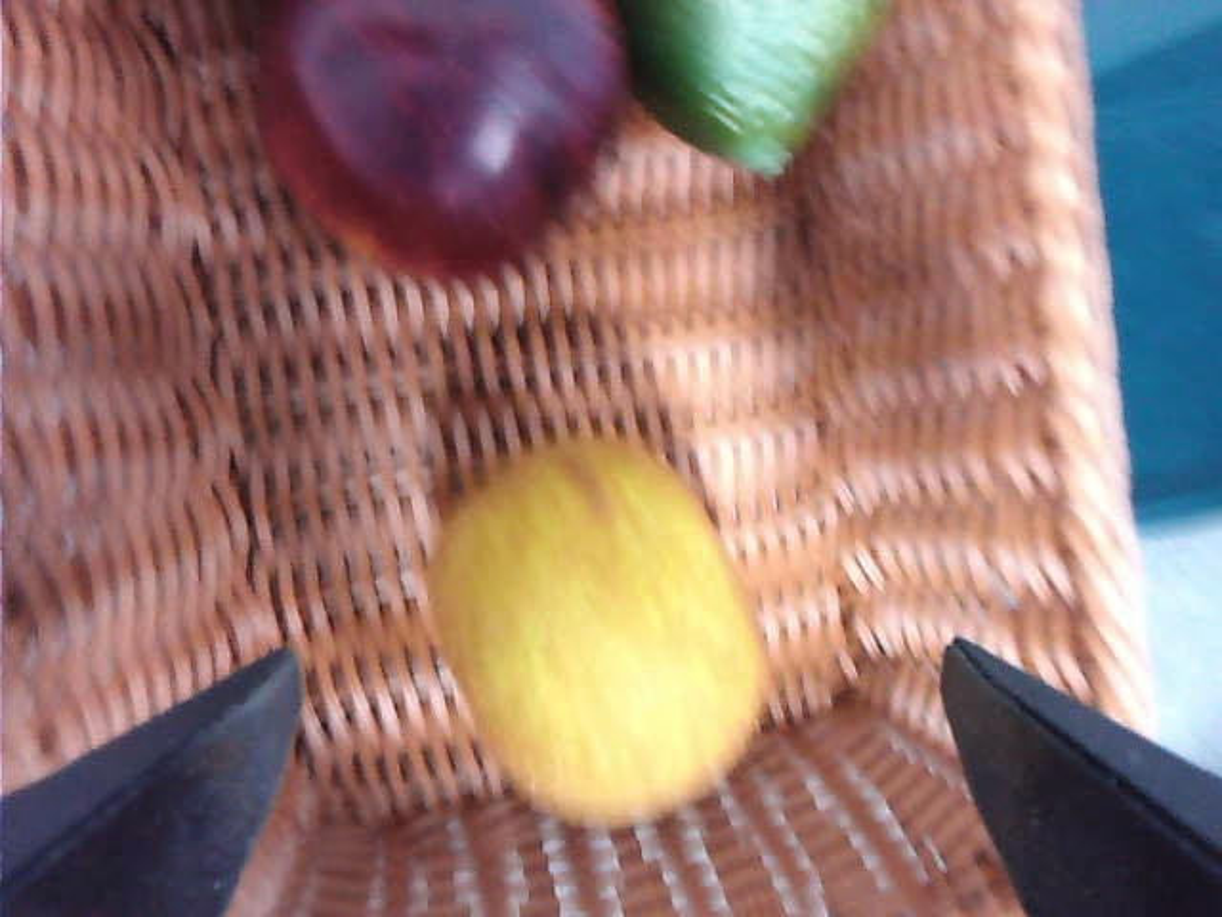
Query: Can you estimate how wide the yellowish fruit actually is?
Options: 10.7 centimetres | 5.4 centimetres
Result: 5.4 centimetres
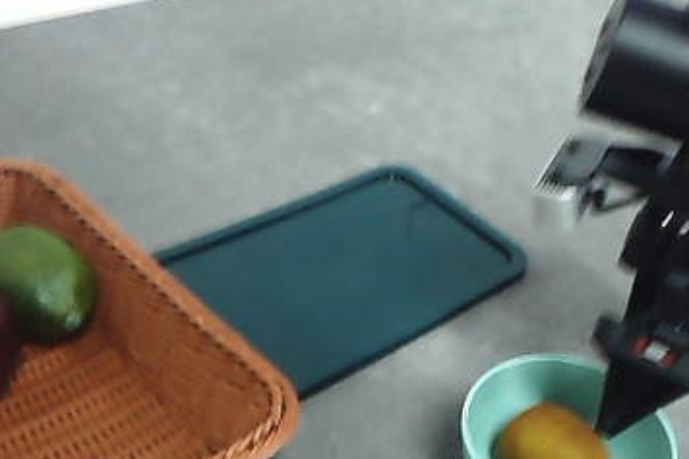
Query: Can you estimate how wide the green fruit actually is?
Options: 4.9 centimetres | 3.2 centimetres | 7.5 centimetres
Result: 4.9 centimetres
